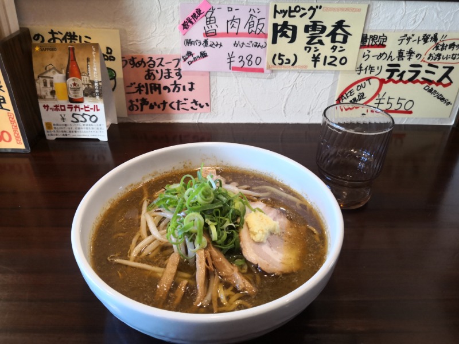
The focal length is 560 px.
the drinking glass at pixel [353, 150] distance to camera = 61.6 centimetres
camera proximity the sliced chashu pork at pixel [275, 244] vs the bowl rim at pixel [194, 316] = the bowl rim
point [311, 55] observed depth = 67.0 centimetres
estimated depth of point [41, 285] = 49.2 centimetres
